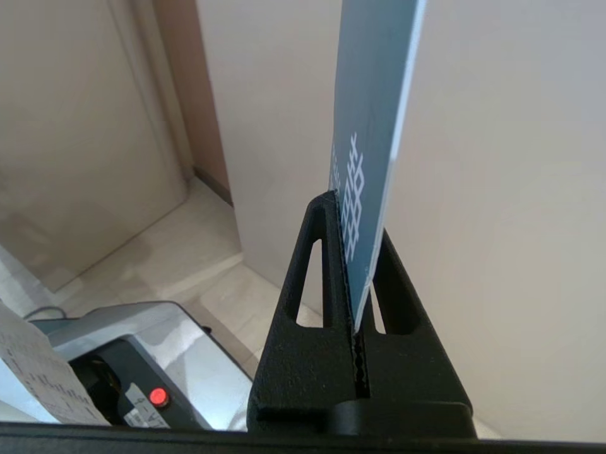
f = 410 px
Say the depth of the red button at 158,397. about 62.9 centimetres
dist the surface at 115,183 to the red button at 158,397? about 53.1 centimetres
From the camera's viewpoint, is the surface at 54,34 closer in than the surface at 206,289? yep
